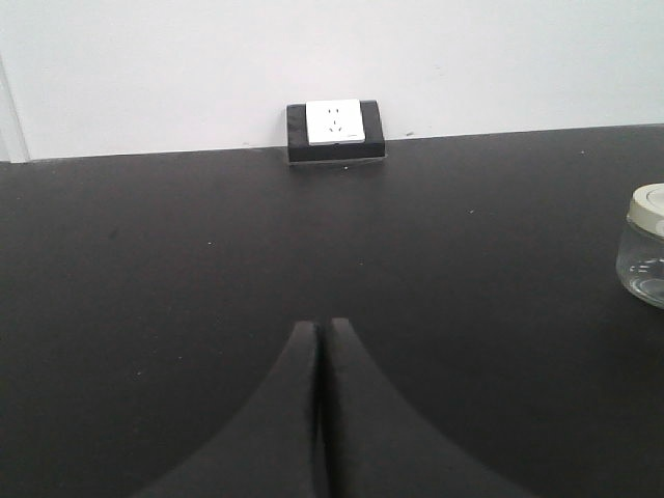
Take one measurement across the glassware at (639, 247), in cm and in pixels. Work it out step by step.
Actual size ≈ 8.8 cm
Endpoints: (639, 187), (639, 299)
Size in pixels = 299 - 187 = 112 px
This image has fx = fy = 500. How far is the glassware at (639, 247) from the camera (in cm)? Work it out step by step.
Distance = focal length × actual size / size in pixels = 500 × 8.8 / 112 = 39.3 cm
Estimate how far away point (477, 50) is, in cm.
79.3
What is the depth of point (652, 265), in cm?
38.4
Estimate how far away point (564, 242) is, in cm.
50.6
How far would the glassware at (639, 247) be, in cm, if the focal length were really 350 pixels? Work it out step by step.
Distance = focal length × actual size / size in pixels = 350 × 8.8 / 112 = 27.5 cm
